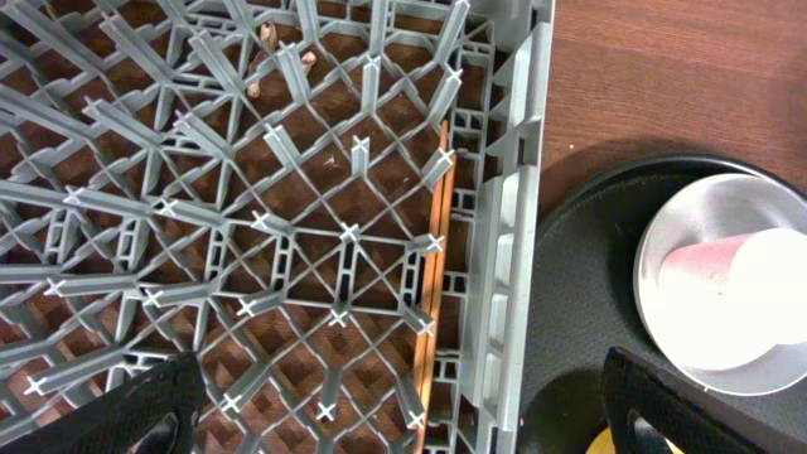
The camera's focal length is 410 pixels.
From the jaws, how far left or right is the round black tray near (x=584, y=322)?
Answer: Right by 15.5 cm
Approach-axis distance from fingertips to the round black tray, please.
Answer: About 20.8 cm
